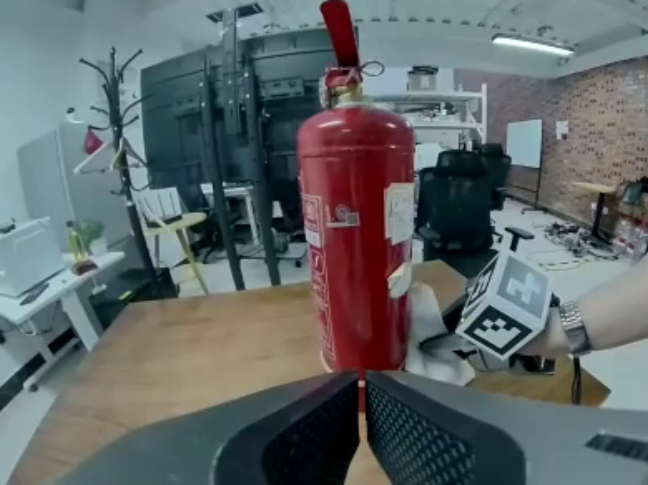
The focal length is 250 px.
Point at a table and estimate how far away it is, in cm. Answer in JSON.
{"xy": [170, 354], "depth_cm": 42.5}
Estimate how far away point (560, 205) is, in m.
3.39
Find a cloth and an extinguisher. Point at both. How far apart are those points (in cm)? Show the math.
Cloth: pixel (427, 329), depth ≈ 33.9 cm
Extinguisher: pixel (354, 236), depth ≈ 23.8 cm
Difference across the image ≈ 16.6 cm
Depth difference = 33.9 − 23.8 = 10.1 cm
Total distance = √(difference across the image² + depth difference²) = √(16.6² + 10.1²) = 19.4 cm
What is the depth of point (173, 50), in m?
2.02
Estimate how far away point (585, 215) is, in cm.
289.4
